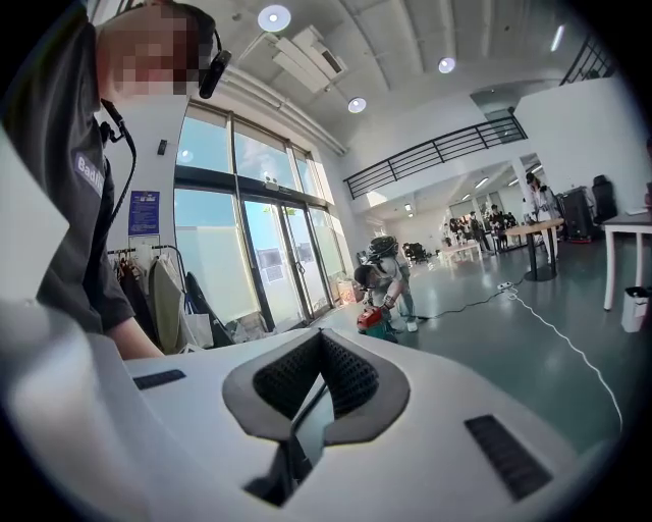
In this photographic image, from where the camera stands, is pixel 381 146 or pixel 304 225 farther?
pixel 381 146

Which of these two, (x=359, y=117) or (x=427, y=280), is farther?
(x=359, y=117)

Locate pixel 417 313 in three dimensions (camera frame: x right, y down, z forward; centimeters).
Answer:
(138.2, 84.9, 198.6)

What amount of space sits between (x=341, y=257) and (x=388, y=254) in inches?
98.46

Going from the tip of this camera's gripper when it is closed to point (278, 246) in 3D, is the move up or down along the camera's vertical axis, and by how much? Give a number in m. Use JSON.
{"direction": "up", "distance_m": 0.218}

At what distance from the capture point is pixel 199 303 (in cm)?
105.9

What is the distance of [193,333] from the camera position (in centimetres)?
82.8

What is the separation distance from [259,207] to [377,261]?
2073mm

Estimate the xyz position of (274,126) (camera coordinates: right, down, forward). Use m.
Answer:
(-1.187, -3.162, 3.053)

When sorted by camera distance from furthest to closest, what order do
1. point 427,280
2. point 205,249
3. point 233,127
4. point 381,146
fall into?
point 381,146 → point 427,280 → point 233,127 → point 205,249

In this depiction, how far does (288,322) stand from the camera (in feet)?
7.967

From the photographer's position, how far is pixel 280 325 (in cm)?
228.3

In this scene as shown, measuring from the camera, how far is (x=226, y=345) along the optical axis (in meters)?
1.090

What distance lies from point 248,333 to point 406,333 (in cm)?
203.7

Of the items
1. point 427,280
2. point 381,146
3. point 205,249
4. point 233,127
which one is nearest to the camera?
point 205,249

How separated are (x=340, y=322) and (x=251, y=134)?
431.0cm

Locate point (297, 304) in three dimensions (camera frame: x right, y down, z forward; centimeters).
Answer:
(-44.9, 87.3, 268.3)

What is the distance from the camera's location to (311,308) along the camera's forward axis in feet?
9.406

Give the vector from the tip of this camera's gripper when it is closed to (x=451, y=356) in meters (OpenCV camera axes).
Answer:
(1.131, 0.826, 0.865)

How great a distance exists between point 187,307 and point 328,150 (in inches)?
223.57

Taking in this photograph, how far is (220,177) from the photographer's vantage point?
189.5cm

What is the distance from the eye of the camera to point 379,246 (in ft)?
5.913

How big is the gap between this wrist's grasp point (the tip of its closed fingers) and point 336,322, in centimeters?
272.6

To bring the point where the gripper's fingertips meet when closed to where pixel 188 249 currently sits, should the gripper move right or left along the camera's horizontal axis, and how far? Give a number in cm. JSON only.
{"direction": "left", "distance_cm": 161.3}

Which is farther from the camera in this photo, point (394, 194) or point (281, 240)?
point (394, 194)

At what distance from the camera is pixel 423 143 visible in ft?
11.506

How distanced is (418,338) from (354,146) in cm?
577.9
